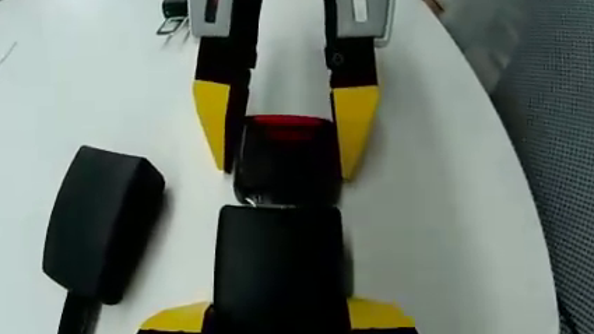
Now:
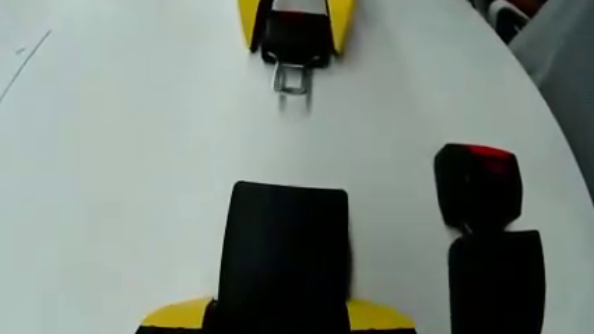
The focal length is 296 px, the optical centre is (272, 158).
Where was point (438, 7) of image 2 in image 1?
out of view
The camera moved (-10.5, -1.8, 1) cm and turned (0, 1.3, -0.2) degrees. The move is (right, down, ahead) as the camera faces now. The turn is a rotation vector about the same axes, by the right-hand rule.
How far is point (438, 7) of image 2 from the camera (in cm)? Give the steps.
In image 1: out of view, so can't triangulate
Depth ≈ 28.0 cm
